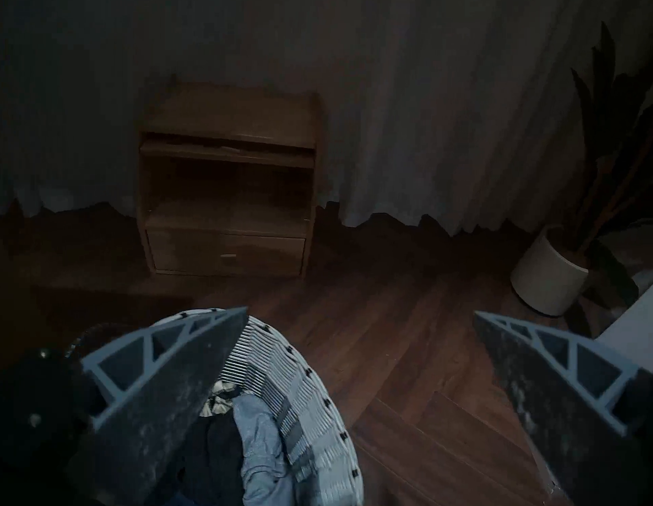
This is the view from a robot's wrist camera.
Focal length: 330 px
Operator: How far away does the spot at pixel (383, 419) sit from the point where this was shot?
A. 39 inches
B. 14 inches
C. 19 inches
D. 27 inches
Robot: D. 27 inches
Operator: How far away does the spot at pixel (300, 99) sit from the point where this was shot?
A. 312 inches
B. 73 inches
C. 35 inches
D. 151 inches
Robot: C. 35 inches
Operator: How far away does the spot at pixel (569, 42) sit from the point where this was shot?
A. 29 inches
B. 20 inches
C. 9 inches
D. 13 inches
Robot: A. 29 inches
